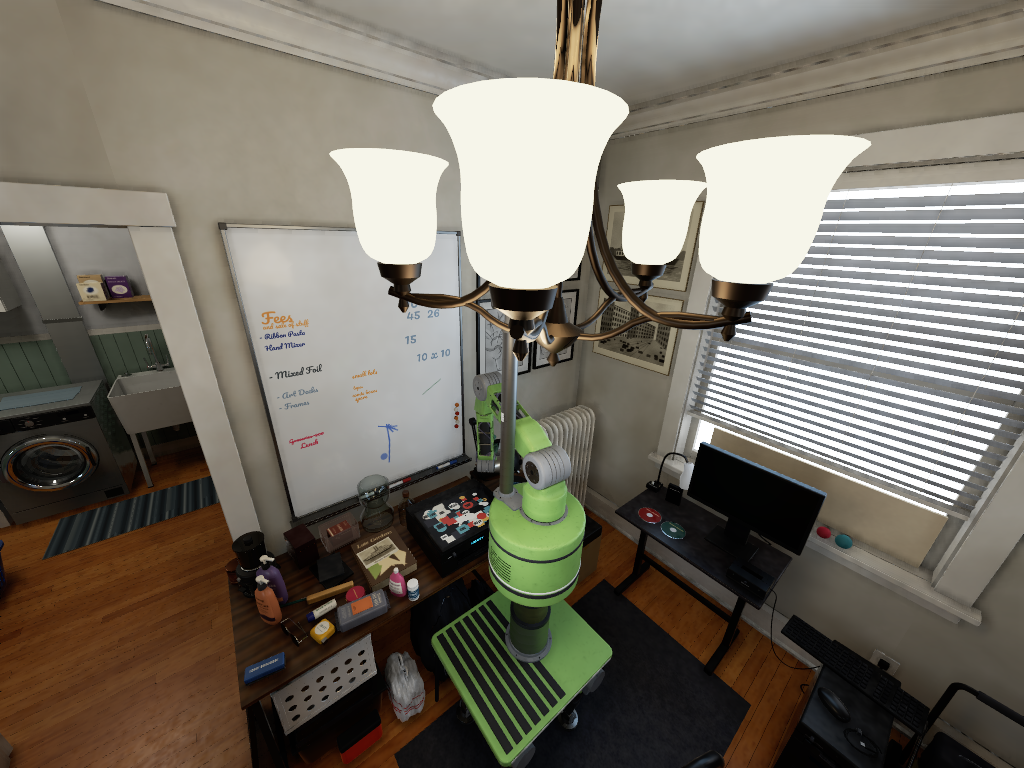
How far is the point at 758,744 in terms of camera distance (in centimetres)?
164.9

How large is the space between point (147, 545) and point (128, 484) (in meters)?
0.851

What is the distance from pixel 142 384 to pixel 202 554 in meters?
1.775

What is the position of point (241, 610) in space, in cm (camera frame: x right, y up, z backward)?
(-104.5, -87.5, -141.3)

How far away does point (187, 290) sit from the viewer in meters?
1.267

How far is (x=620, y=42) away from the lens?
136.6 cm

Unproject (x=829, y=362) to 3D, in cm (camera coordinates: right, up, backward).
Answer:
(150.3, 10.2, -173.2)

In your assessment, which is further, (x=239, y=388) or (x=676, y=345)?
(x=676, y=345)

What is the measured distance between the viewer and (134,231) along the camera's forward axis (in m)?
1.147

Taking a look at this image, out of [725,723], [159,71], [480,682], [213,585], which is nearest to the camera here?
[159,71]

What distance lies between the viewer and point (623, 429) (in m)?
2.620

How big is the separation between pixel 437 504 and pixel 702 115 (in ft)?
7.571

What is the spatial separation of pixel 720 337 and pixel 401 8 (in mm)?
1979

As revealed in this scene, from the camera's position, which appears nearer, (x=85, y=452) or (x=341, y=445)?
(x=341, y=445)

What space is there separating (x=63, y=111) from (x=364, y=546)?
5.650 ft

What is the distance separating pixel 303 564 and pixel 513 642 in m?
0.956

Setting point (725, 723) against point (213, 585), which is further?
point (213, 585)

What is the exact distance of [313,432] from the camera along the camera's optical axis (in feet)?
5.559

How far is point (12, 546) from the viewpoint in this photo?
8.296ft

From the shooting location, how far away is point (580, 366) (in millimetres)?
2812

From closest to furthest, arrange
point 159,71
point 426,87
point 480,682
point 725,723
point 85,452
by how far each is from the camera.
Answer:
1. point 159,71
2. point 480,682
3. point 426,87
4. point 725,723
5. point 85,452

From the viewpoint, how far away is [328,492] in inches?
72.16

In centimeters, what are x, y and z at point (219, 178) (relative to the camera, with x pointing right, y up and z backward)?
(-99.5, 69.9, -124.5)
